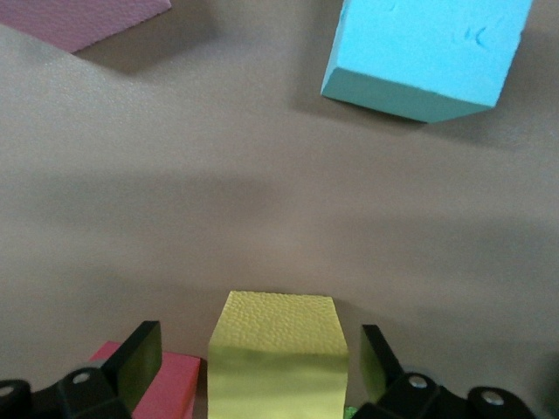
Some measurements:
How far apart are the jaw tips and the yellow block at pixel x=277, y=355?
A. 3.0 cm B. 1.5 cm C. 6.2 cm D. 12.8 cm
A. 3.0 cm
